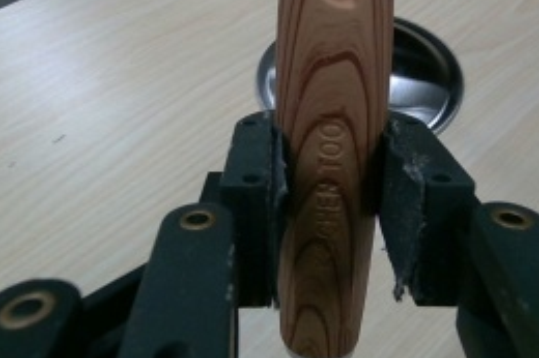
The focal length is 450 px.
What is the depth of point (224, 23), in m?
0.384
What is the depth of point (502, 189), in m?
0.265
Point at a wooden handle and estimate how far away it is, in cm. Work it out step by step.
Pixel: (334, 125)
Edge pixels: (276, 113), (386, 116)
Apparent span = sqrt((386 - 276)^2 + (116 - 113)^2) = 110 px
Physical span: about 2.3 cm
Distance = focal length * physical span / apparent span = 450 * 2.3 / 110 = 9.4 cm
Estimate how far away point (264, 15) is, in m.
0.389
